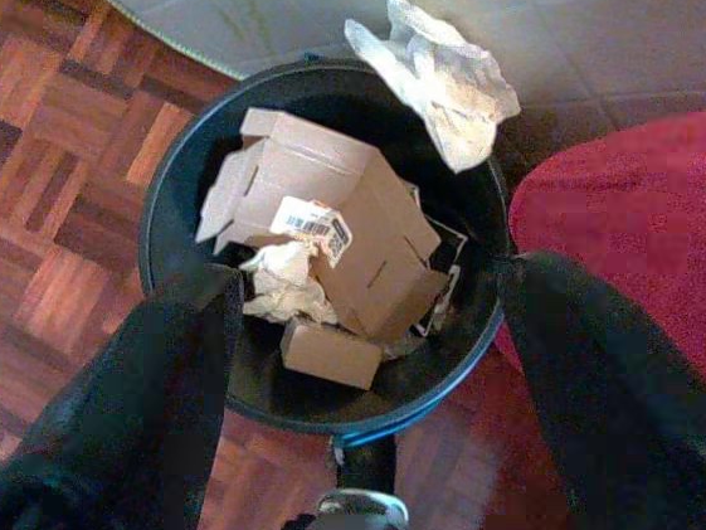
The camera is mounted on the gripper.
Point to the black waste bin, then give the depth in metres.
(165,197), 0.421 metres
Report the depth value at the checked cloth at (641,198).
Checked cloth not visible
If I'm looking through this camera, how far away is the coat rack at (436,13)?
Not in the image
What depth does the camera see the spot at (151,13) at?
Roughly 0.639 metres
